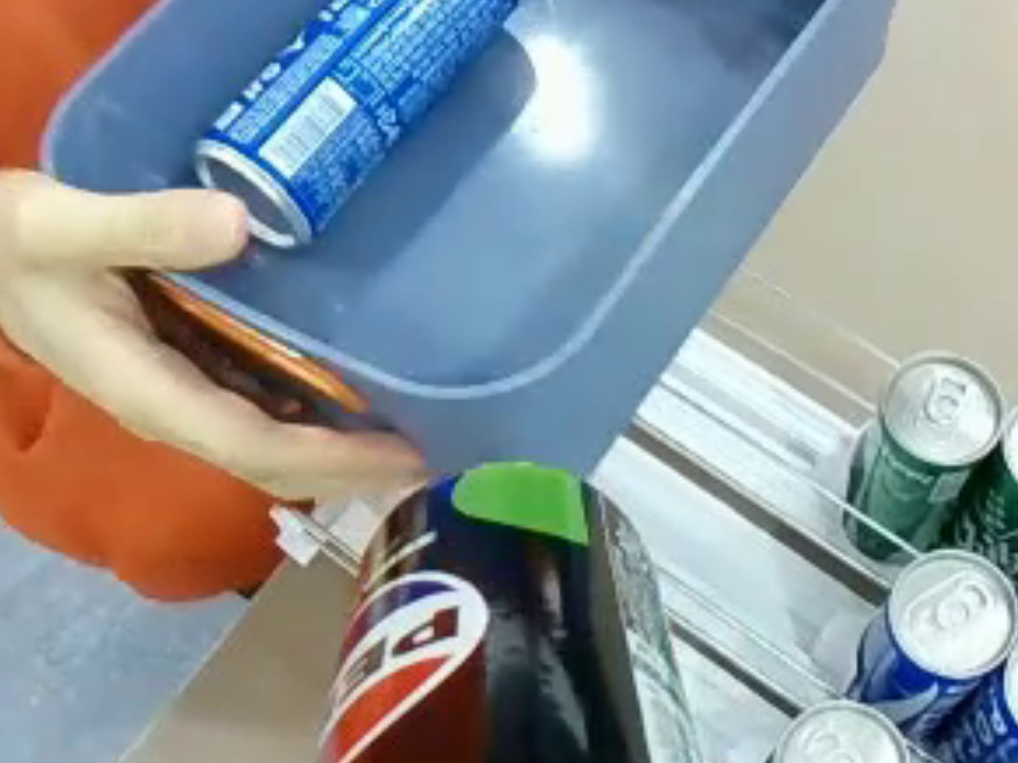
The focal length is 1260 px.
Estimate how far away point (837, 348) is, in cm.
67.1
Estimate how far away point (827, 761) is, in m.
0.46
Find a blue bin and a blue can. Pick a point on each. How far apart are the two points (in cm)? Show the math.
Blue bin: at (529, 257), depth ≈ 45.1 cm
Blue can: at (358, 75), depth ≈ 42.5 cm
Offset in the image plane ≈ 8.6 cm
Depth offset = 45.1 - 42.5 = 2.6 cm
Distance = sqrt(offset in the image plane^2 + depth offset^2) = sqrt(8.6^2 + 2.6^2) = 9.0 cm
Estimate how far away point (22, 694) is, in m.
1.58
